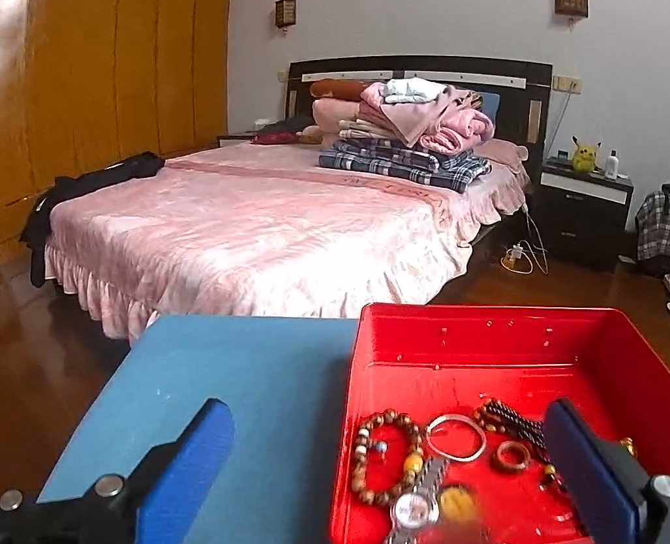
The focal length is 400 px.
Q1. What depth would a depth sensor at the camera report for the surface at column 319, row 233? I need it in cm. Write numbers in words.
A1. eighty-six centimetres

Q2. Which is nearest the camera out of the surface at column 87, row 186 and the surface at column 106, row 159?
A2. the surface at column 87, row 186

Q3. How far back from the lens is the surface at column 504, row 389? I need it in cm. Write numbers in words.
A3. thirty-two centimetres

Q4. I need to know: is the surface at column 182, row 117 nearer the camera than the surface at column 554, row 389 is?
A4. no

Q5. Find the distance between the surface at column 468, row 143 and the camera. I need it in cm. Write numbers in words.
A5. one hundred twenty-seven centimetres

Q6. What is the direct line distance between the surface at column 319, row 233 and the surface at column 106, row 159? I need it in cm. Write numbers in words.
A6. two hundred sixty-seven centimetres

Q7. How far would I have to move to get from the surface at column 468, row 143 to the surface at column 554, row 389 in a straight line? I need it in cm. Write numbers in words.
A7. one hundred thirteen centimetres

